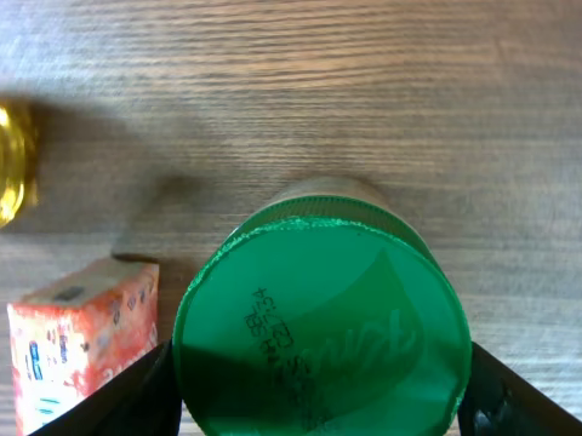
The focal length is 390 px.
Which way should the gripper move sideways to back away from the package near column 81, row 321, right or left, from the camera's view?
right
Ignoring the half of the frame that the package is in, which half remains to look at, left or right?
right
